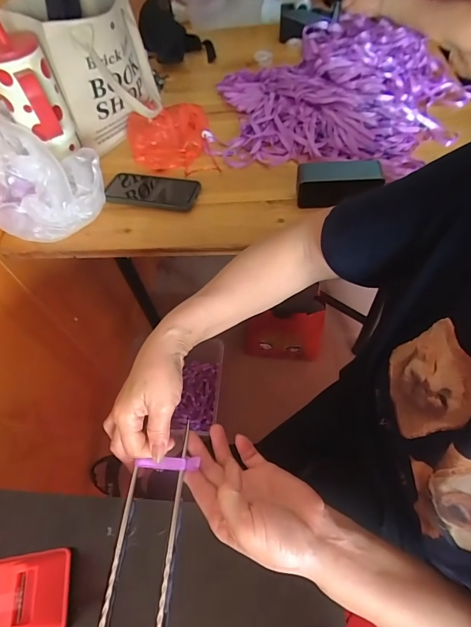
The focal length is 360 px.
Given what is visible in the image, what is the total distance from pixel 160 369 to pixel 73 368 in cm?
62.7

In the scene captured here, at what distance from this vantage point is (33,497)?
1.195 feet

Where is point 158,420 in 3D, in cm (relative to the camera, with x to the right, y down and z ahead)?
(-7.5, 10.5, 34.8)

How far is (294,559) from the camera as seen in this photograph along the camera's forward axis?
275mm

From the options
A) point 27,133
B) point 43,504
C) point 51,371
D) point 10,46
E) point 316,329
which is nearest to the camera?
point 43,504

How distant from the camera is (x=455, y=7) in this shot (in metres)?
0.858

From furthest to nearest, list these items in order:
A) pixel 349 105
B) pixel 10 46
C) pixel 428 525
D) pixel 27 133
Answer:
pixel 349 105, pixel 27 133, pixel 10 46, pixel 428 525

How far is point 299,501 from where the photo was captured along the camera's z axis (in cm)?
30.5

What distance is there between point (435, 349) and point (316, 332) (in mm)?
849

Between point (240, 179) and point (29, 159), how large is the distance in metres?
0.347

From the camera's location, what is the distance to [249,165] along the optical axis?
0.666m

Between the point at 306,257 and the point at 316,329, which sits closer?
the point at 306,257

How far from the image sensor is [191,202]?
623 millimetres

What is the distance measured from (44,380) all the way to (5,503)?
0.463 m

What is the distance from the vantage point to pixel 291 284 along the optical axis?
0.425m

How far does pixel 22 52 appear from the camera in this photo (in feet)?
1.670

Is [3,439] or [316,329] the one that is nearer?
[3,439]

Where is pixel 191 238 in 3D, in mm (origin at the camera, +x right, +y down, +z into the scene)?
(-71, -119, 567)

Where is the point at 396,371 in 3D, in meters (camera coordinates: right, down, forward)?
(0.152, 0.055, 0.337)

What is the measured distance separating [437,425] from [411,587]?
13.1cm

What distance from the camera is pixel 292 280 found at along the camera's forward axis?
0.422m

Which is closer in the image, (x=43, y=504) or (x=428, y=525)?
(x=428, y=525)

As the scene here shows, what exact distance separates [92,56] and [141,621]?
2.460 ft
